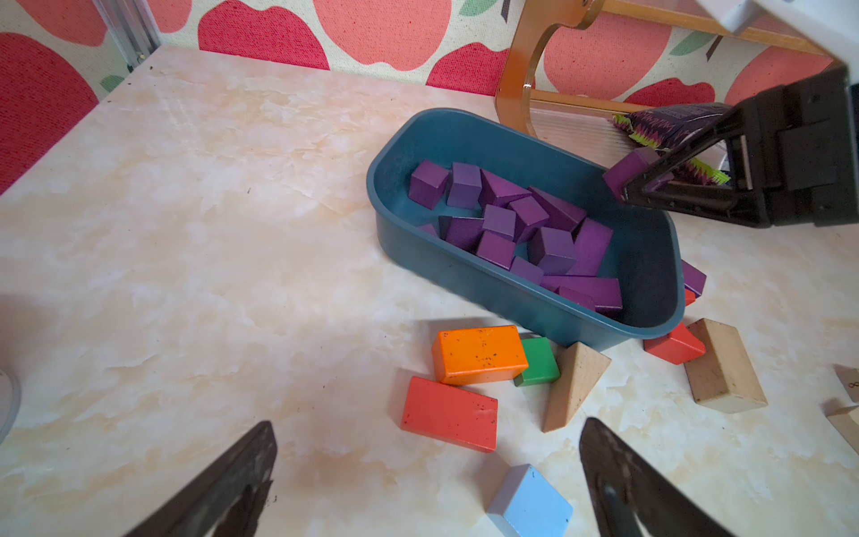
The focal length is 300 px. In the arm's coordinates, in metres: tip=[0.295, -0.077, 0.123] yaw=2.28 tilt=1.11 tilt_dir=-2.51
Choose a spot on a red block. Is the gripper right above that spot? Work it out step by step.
Red block: pixel (449, 413)
Where the gripper would land: (395, 465)
Gap right in the picture ≈ 0.031 m
Gap up in the picture ≈ 0.026 m
Picture right, in the arm's axes = (cos(yaw), sin(yaw)) = (cos(2.28), sin(2.28)) = (-0.651, 0.759)
Picture up, in the arm's axes = (-sin(yaw), cos(yaw)) = (-0.759, -0.651)
Move = gap right × picture right + gap up × picture up = 0.031 × (-0.651, 0.759) + 0.026 × (-0.759, -0.651) = (-0.040, 0.007) m
New position = tip + move = (0.295, -0.077) + (-0.040, 0.007) = (0.255, -0.070) m
Length of the move = √((-0.040)² + 0.007²) = 0.041 m
Lined up (within 0.02 m)? 0.041 ≥ 0.02, so no
